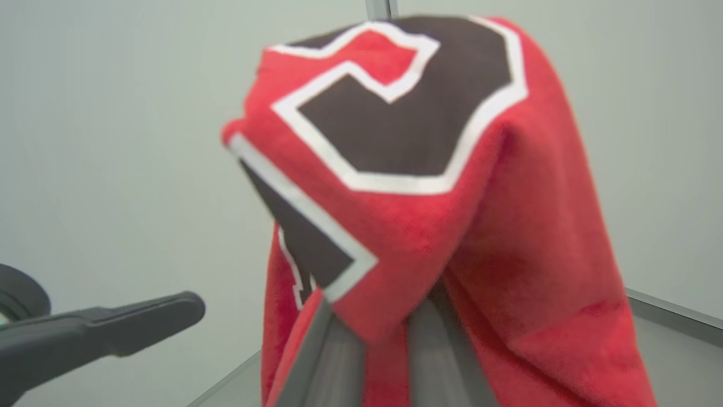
Operator: Camera distance of the spot at 597,8, in inches? No need to be exact. Return JSON.
Robot: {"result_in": 21}
Operator: Tell me if the spot at 548,13 is beyond 10 inches from the camera. Return JSON.
Robot: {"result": true}
Operator: Please tell me the depth of the spot at 225,285 as seen from the camera. Give it in inches. No need to be exact. Return JSON.
Robot: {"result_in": 27}
Operator: At what distance from the camera does the spot at 169,47 appear, in inches? No need to be exact. Return JSON.
Robot: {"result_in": 20}
Operator: What depth would a depth sensor at the camera report for the spot at 144,242, in inches? No need to be exact. Return JSON.
Robot: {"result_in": 22}
Operator: Estimate how far from the lens the spot at 715,326 is. Give it in inches. No need to be exact. Return JSON.
Robot: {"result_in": 23}
Operator: For this image, determine the depth of the spot at 185,127. Give it in inches. No need to be exact. Return JSON.
Robot: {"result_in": 22}
